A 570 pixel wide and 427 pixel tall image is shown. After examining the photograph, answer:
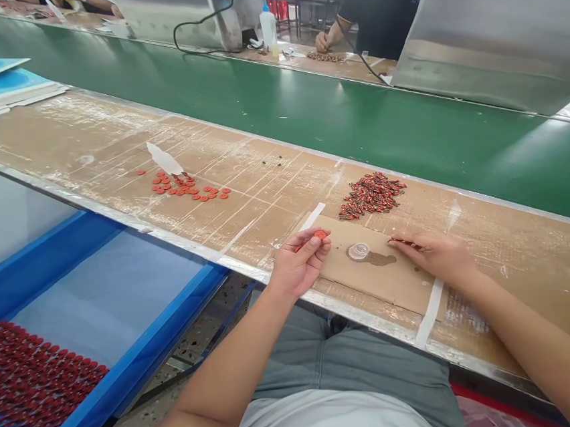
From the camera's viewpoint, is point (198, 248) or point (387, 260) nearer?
point (387, 260)

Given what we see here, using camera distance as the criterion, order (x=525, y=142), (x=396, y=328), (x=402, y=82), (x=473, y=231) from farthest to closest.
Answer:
(x=402, y=82) → (x=525, y=142) → (x=473, y=231) → (x=396, y=328)

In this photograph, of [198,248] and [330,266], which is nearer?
[330,266]

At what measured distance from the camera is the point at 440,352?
0.27m

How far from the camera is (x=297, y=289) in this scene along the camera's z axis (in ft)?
1.05

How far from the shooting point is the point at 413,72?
2.300 ft

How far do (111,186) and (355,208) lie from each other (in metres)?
0.57

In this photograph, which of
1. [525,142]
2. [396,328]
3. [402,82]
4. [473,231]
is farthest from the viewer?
[402,82]

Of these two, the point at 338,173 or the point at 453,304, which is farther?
the point at 338,173

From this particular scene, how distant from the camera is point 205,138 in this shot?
0.64 m

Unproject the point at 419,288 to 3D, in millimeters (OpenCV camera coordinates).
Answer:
(225, 168, 319)

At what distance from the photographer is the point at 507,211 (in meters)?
0.40

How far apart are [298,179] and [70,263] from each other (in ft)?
2.42

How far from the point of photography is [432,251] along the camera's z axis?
0.28 m

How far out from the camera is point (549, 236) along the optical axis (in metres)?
0.35

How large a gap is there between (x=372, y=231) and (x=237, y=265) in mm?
267

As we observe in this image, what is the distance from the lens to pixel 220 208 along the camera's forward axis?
480mm

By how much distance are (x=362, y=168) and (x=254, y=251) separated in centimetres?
36.3

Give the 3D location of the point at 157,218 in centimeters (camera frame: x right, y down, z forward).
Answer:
(-26.0, 1.4, 48.4)

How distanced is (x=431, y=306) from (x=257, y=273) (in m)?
0.29

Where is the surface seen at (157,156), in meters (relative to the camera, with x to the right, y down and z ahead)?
(-0.269, -0.162, 0.503)

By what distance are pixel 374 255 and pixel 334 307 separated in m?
0.13

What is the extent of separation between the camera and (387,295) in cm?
31.8
